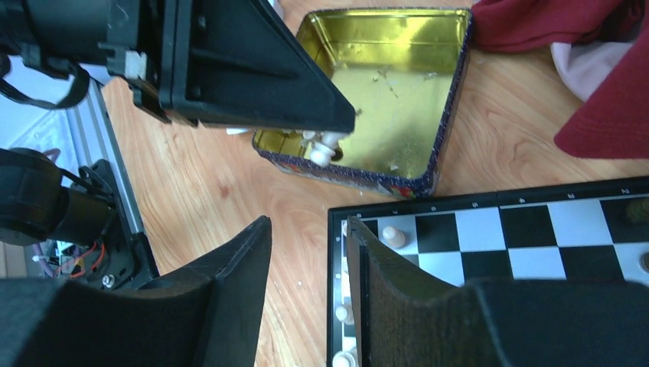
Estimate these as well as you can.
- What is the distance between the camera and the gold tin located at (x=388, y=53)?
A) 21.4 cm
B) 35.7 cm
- B)
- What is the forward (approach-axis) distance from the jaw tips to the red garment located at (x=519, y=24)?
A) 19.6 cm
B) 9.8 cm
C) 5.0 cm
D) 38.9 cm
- A)
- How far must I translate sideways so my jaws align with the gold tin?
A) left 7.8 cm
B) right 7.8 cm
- B)
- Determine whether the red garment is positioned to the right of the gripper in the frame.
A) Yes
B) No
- A)
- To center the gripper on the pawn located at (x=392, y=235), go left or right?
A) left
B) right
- B)
